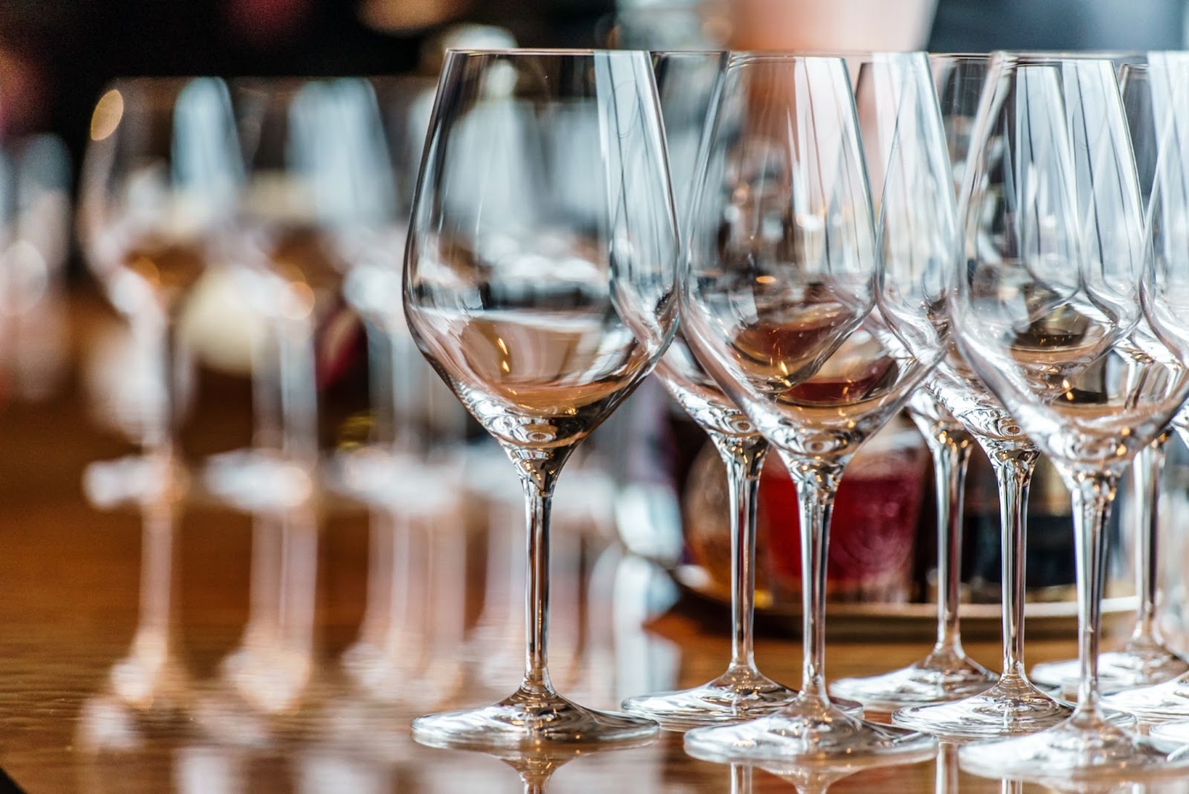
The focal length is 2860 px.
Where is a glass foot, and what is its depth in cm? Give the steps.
Location: (529, 725)
Endpoints: (413, 728), (655, 723)
Apparent span = √((655 - 413)² + (728 - 723)²) = 242 px
Physical span ≈ 7.7 cm
Distance = focal length × physical span / apparent span = 2860 × 7.7 / 242 = 91.0 cm
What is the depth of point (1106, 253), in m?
0.85
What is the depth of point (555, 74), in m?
0.91
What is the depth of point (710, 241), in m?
0.87
